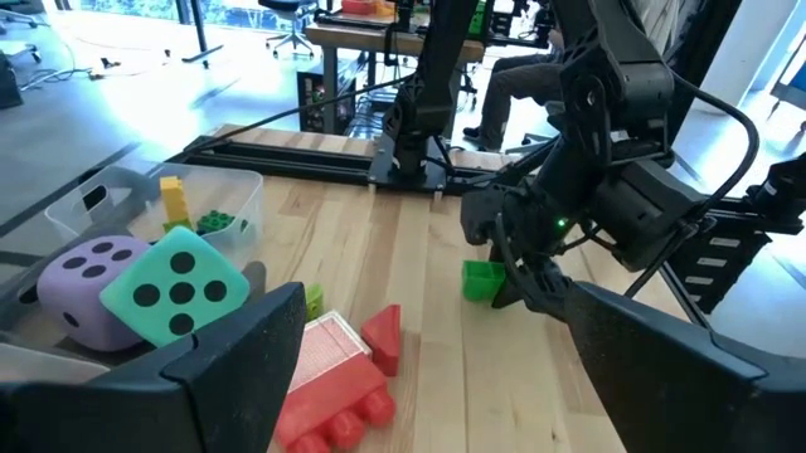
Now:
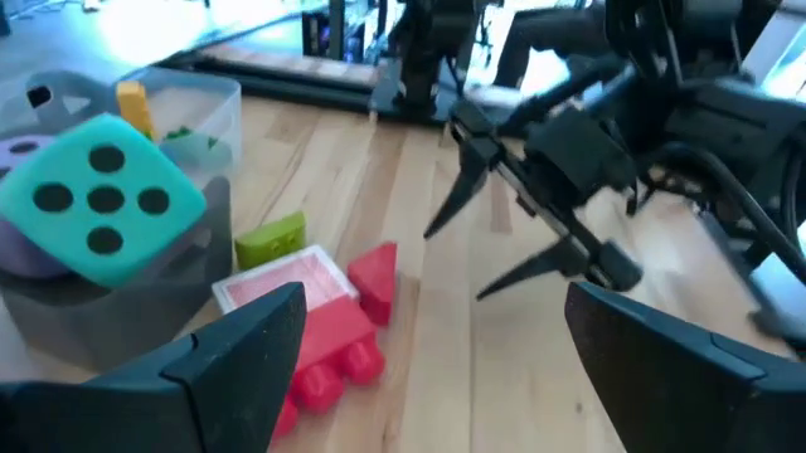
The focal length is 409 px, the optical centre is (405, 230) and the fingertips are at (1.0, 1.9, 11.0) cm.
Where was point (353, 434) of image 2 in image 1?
out of view
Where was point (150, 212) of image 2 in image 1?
[212, 299]
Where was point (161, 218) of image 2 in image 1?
[220, 303]
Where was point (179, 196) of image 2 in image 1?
[233, 286]
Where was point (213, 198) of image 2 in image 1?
[253, 280]
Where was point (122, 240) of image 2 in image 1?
[193, 323]
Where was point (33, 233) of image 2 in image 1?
[133, 323]
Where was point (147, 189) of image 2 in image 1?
[211, 282]
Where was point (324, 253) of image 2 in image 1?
[340, 317]
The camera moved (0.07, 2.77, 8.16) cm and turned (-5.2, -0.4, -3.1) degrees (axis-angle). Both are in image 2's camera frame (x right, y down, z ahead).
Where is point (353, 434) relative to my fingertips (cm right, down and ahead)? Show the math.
Same point in image 1: out of view, so can't triangulate
Estimated depth ≈ 25.3 cm
Right of the camera = (x − centre x) × depth ÷ focal length = (353 − 405) × 25.3 ÷ 409 = -3.2 cm
Down from the camera = (y − centre y) × depth ÷ focal length = (434 − 230) × 25.3 ÷ 409 = 12.6 cm
Offset = (right, down, depth) − fingertips = (-3.2, 12.6, 25.3) − (1.0, 1.9, 11.0) = (-4.2, 10.7, 14.3) cm
Between the fingers? no
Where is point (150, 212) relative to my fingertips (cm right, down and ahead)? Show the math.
Same point in image 1: (212, 299)
Lens distortion: small
Corrected for the turn = (212, 299) rotated by (5.2, 0.4, 3.1) degrees = (215, 251)
Shift in x = 215 − 150 = 65 px
Pixels from centre = 215 − 405 = -190 px
Depth = (focal length × move right − pixels from centre × move ahead) ÷ shift = (409 × 0.07 − (-190) × 8.16) ÷ 65 = (28.63 − (-1550.4)) ÷ 65 = 1579.03 ÷ 65 = 24.3 cm
Right of the camera ≈ -15.3 cm
Down from the camera ≈ -1.1 cm
Offset = (right, down, depth) − fingertips = (-15.3, -1.1, 24.3) − (1.0, 1.9, 11.0) = (-16.3, -3.0, 13.3) cm
Between the fingers? no
